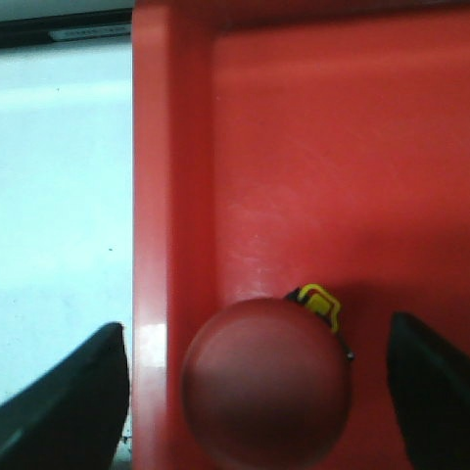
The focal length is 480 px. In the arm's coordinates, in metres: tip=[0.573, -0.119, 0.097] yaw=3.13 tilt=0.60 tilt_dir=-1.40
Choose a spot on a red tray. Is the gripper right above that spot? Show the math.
Red tray: pixel (376, 156)
Spot straight below the gripper: (266, 355)
Error right in the picture ≈ 0.038 m
Error up in the picture ≈ 0.074 m
Picture right, in the arm's axes = (cos(yaw), sin(yaw)) = (cos(3.13), sin(3.13)) = (-1.000, 0.012)
Picture up, in the arm's axes = (-sin(yaw), cos(yaw)) = (-0.012, -1.000)
Move = error right * picture right + error up * picture up = 0.038 * (-1.000, 0.012) + 0.074 * (-0.012, -1.000) = (-0.039, -0.074) m
New position = tip + move = (0.573, -0.119) + (-0.039, -0.074) = (0.534, -0.193) m
Length of the move = sqrt((-0.039)^2 + (-0.074)^2) = 0.084 m
Lined up (within 0.02 m)? 0.084 >= 0.02, so no
